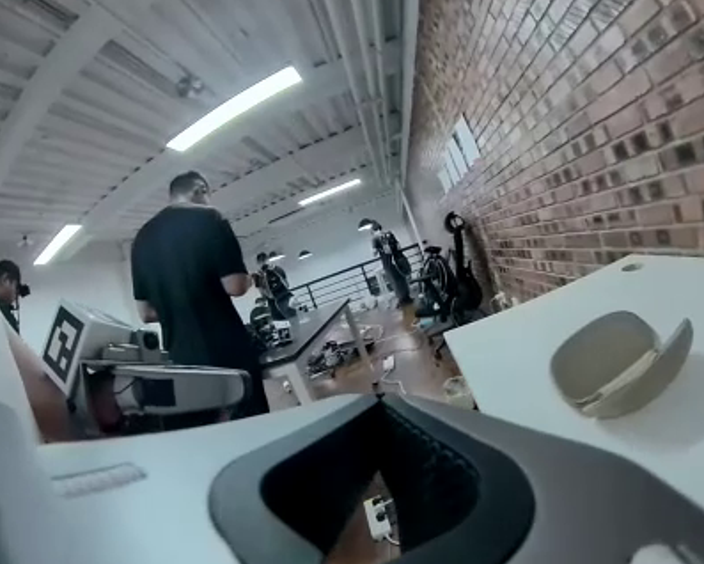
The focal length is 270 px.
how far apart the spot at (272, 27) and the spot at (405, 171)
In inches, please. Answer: 104.0 inches
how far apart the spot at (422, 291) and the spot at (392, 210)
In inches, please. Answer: 85.8 inches
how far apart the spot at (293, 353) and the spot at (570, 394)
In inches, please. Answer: 38.7 inches
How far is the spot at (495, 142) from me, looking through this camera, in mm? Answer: 1102 millimetres
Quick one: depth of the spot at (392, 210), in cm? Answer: 406.1 centimetres
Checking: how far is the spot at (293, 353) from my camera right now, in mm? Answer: 1080 millimetres
